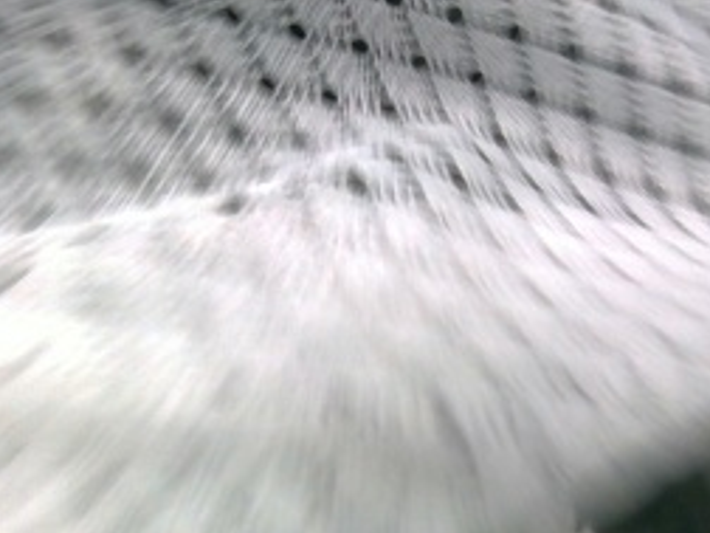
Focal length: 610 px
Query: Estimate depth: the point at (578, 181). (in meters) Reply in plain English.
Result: The distance from the camera to the point at (578, 181) is 0.172 meters.
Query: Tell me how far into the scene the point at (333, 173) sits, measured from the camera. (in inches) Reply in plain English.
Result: Looking through the camera, the point at (333, 173) is about 6.8 inches away.
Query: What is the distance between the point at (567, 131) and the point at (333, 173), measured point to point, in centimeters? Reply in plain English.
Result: The direct distance between the point at (567, 131) and the point at (333, 173) works out to 6.8 centimeters.
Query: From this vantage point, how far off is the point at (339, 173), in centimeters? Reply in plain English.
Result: The point at (339, 173) is at a depth of 17.2 centimeters.
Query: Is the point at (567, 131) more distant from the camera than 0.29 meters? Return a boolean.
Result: false
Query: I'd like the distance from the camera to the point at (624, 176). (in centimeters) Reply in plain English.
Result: From the lens, the point at (624, 176) is about 17.2 centimeters away.
